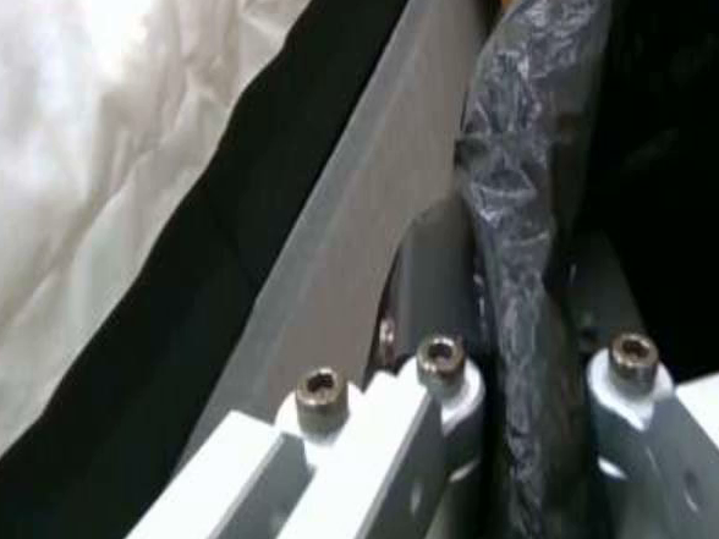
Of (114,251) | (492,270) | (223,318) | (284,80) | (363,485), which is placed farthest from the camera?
(284,80)

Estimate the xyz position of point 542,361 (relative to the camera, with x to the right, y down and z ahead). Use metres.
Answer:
(0.029, 0.011, 0.093)

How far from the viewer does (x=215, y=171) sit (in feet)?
1.744

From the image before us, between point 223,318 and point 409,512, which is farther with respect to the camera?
point 223,318

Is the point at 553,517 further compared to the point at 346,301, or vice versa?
the point at 346,301

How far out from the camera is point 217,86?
471 millimetres

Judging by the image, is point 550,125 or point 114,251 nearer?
point 550,125

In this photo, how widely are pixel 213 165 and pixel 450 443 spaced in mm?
466

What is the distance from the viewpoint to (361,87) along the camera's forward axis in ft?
2.493

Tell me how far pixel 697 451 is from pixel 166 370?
438 millimetres

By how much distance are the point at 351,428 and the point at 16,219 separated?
0.990ft

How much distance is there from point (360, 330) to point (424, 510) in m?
0.553

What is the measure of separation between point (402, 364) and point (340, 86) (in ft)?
2.108

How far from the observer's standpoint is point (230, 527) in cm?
7.8

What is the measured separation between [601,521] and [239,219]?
19.18 inches

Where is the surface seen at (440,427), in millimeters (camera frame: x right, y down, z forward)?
(13, 18, 92)

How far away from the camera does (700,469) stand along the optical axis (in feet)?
0.246

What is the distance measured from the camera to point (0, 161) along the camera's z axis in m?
0.324

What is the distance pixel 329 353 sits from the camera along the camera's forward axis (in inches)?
23.35

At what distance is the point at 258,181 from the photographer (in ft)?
1.894

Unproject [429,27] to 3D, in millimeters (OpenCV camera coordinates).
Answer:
(106, -272, 873)

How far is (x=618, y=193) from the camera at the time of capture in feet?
0.566

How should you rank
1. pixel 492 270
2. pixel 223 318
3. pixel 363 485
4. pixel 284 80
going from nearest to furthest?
pixel 363 485 → pixel 492 270 → pixel 223 318 → pixel 284 80
